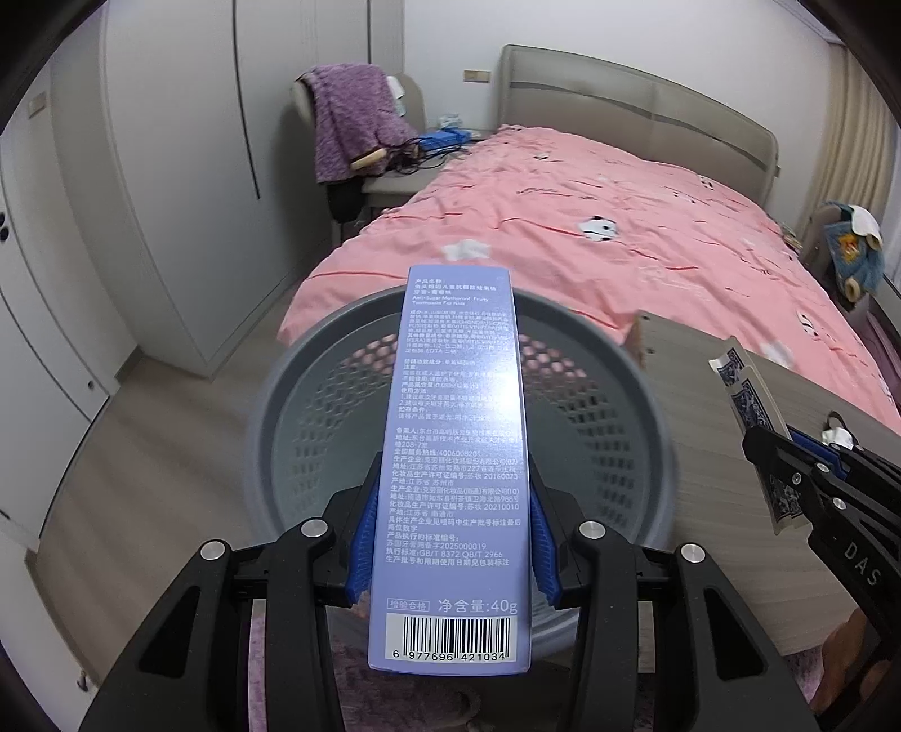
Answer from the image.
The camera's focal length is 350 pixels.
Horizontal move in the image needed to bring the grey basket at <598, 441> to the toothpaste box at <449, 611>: left.
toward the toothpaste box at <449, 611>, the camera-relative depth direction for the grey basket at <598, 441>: closer
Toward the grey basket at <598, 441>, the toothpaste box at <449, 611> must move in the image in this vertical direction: up.
